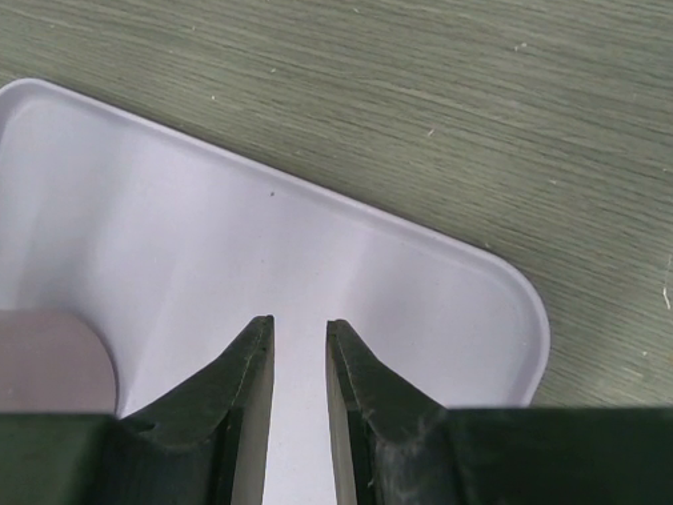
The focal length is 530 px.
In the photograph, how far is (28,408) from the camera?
201mm

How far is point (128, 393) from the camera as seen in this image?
0.257 meters

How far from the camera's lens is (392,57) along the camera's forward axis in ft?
0.755

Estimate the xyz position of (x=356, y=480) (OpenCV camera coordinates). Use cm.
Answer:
(0.3, 3.2, 7.4)

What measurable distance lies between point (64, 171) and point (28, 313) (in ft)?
0.260

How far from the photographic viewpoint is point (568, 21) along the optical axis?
212 mm

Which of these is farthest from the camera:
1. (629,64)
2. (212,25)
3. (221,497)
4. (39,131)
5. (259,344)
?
(39,131)

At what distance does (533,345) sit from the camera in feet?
0.674

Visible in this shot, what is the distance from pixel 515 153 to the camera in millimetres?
215

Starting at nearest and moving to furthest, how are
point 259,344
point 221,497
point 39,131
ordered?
point 221,497 < point 259,344 < point 39,131

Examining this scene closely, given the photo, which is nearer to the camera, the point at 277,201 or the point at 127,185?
the point at 277,201

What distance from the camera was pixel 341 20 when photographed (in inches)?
9.32

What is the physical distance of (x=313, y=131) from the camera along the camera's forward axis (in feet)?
0.782

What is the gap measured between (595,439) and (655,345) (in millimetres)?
197

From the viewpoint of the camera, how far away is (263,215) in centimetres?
24.1

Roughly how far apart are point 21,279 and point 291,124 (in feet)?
0.568

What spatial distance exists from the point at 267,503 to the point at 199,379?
0.167m

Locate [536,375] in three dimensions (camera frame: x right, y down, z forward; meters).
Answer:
(0.075, 0.046, 0.200)

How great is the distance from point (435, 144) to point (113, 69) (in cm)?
17.1

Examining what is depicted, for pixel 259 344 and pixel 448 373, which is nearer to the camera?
pixel 259 344

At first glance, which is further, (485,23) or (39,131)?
(39,131)

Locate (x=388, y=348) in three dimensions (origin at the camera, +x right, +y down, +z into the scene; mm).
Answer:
(22, 41, 224)

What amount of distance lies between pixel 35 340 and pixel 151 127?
4.54 inches
